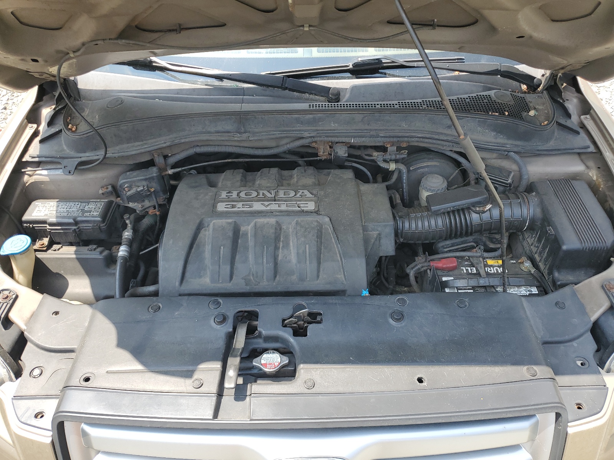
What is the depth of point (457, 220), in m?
1.131
